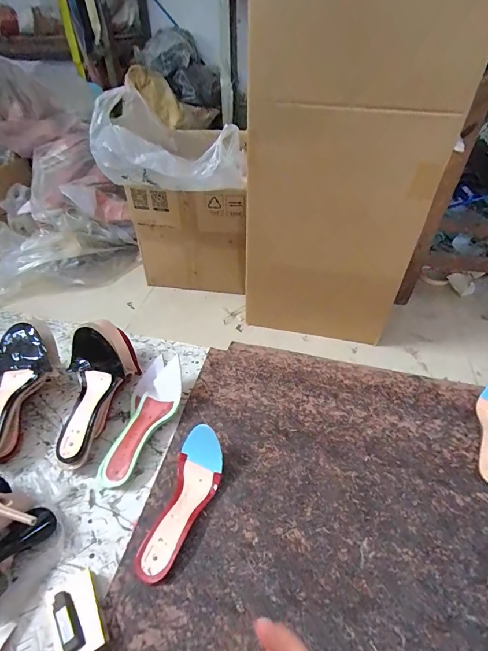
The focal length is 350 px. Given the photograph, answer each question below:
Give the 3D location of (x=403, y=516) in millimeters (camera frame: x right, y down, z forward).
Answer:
(250, 299, 543)

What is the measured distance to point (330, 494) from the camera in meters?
0.569

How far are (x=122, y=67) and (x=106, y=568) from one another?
1765mm

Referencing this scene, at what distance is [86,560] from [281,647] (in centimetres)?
39.8

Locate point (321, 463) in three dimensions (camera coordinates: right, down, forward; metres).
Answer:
(0.135, 0.242, 0.605)

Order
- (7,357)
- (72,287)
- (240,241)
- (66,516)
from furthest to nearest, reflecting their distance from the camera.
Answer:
(72,287)
(240,241)
(7,357)
(66,516)

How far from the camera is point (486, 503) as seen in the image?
555 mm

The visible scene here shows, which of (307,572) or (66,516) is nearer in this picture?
(307,572)

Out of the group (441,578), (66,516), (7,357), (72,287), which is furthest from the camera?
(72,287)

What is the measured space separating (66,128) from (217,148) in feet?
2.143

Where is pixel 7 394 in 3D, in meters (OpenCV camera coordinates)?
(-0.421, 0.123, 0.616)

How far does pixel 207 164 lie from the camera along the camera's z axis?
0.675m

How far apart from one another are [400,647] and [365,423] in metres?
0.315

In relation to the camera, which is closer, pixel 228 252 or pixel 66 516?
pixel 66 516

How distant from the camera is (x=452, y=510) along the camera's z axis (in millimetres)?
550

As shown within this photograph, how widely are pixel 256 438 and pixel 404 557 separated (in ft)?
0.924

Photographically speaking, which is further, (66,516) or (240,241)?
(240,241)

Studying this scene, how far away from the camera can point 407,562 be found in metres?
0.499

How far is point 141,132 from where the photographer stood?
86.8cm

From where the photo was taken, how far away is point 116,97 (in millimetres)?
715

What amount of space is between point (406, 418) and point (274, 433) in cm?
25.8

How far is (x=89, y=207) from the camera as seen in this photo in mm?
1045

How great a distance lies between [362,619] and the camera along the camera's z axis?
1.493ft
